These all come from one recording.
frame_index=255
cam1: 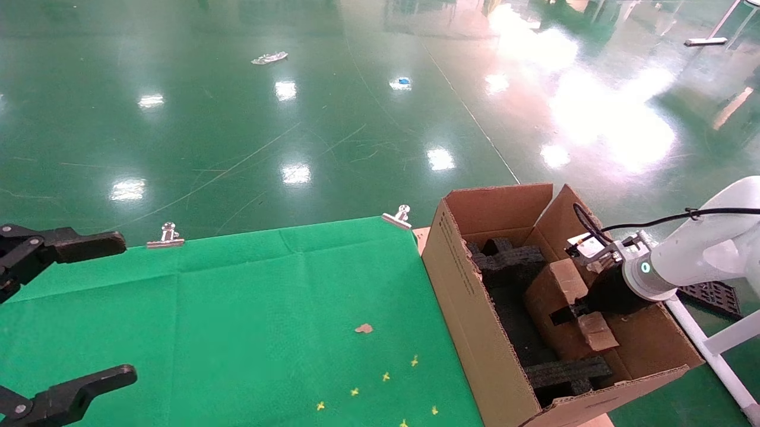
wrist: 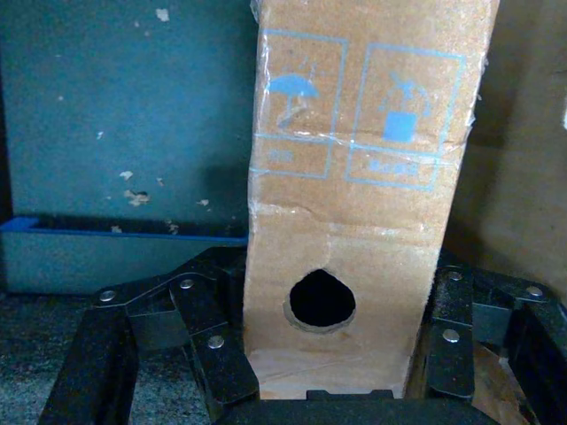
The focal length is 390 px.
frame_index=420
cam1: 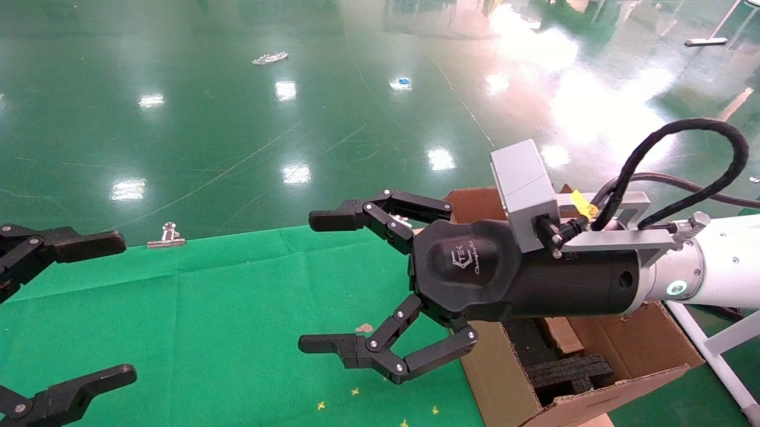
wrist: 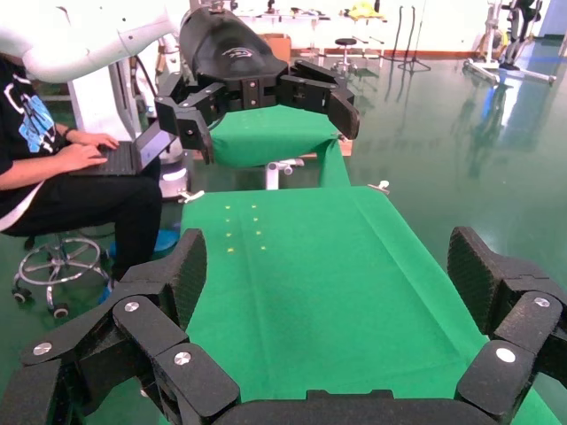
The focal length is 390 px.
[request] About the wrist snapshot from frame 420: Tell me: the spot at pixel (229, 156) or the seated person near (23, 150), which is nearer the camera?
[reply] The seated person near (23, 150)
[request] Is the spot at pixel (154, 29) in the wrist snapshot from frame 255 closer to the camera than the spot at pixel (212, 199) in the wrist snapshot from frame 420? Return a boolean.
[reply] True
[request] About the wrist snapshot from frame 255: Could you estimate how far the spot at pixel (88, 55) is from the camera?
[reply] 21.9 centimeters
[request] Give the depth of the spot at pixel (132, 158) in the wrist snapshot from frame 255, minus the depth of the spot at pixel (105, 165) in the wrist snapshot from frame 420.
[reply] -106.5 centimeters
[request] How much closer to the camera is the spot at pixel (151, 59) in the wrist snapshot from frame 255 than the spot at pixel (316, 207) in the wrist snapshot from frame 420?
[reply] 81.1 centimeters
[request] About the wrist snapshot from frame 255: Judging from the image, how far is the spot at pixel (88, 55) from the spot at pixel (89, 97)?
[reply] 2.3 centimeters
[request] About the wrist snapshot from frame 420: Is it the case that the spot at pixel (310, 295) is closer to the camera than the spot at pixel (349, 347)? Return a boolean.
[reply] False
